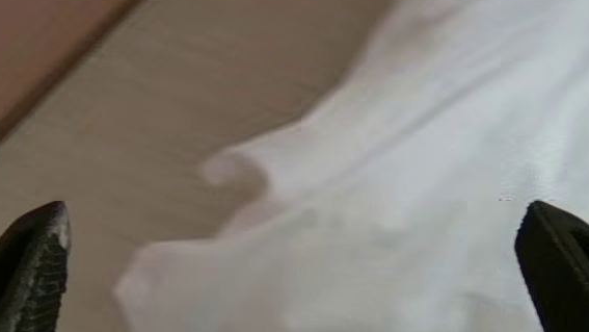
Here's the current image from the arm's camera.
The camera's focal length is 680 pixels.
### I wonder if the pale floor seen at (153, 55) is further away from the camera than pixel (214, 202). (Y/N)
Y.

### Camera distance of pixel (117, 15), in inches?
Depth: 61.1 in.

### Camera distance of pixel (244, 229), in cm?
I'd say 54.3 cm.

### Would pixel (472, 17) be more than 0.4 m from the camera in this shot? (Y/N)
Y.

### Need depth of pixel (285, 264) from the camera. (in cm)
Roughly 53.7 cm from the viewpoint.

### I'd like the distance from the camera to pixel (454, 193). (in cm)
Somewhere near 51.0 cm.

